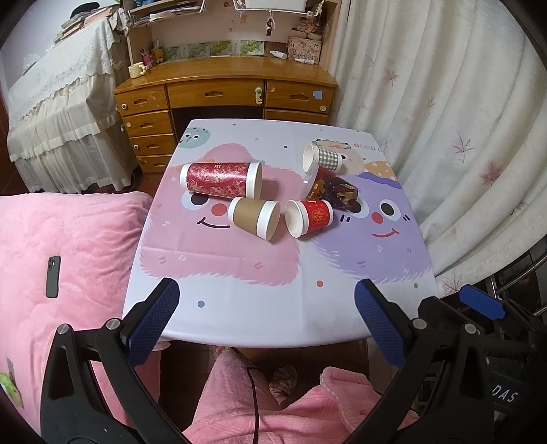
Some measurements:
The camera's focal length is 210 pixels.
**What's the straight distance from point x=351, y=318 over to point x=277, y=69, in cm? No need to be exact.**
138

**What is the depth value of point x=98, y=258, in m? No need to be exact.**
0.47

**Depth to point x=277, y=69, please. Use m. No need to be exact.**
1.11

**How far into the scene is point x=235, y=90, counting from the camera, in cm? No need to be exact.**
107

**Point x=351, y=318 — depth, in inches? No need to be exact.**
13

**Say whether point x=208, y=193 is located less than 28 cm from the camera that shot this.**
no

